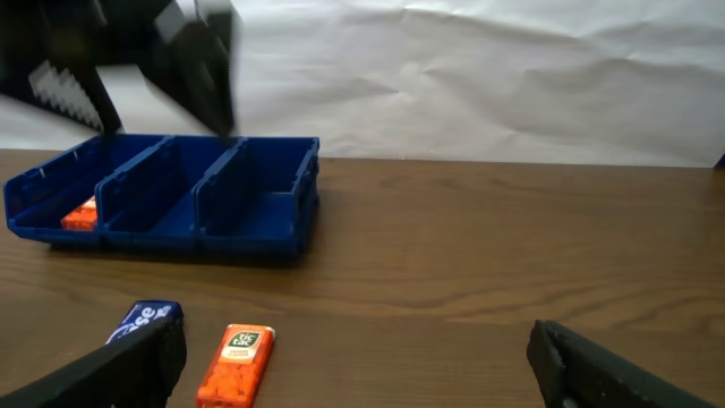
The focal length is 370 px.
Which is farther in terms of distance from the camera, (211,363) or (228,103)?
(211,363)

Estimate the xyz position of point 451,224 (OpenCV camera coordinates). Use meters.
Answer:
(0.110, 0.021, 0.448)

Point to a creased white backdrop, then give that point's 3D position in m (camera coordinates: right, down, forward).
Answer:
[476, 68], at (0.162, -0.195, 0.518)

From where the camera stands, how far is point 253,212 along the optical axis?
0.461 metres

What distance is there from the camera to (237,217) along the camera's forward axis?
1.422 feet

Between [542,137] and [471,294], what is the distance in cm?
34.8

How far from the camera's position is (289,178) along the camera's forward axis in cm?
49.4

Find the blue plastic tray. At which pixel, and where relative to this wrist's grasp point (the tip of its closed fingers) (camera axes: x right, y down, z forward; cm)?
[261, 215], offset (-12.2, -2.0, 35.5)

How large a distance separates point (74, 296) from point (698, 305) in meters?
0.573

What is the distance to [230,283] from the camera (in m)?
0.357

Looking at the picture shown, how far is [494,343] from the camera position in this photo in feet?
0.977

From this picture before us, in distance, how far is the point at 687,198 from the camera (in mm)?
508

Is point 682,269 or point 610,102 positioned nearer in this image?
point 682,269

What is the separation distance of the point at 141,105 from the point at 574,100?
665 mm

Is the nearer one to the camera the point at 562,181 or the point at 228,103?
the point at 228,103

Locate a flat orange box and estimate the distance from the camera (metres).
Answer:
(77, 215), 0.382 metres

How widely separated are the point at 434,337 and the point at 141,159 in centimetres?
35.6

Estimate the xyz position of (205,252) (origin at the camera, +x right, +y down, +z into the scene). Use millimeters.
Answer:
(-159, 46, 379)

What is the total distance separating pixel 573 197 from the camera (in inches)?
20.03

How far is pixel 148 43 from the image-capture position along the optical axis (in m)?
0.174
